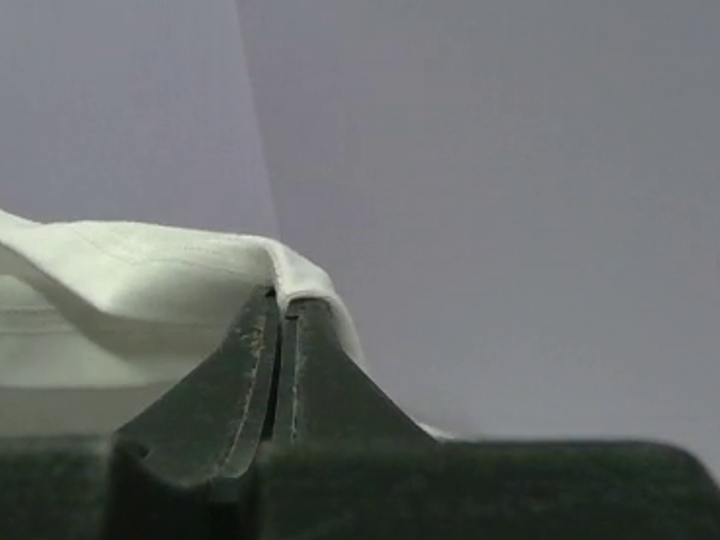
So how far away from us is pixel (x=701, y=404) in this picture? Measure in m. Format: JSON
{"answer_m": 0.869}
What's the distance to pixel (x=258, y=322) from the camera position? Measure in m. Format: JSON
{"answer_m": 0.120}
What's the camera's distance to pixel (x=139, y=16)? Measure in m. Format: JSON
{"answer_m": 0.986}
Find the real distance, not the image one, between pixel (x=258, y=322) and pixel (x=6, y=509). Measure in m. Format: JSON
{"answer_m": 0.087}
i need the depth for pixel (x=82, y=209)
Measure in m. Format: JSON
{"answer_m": 0.976}
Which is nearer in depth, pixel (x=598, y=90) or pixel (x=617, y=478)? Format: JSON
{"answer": "pixel (x=617, y=478)"}
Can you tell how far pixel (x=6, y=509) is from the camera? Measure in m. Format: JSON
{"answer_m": 0.033}
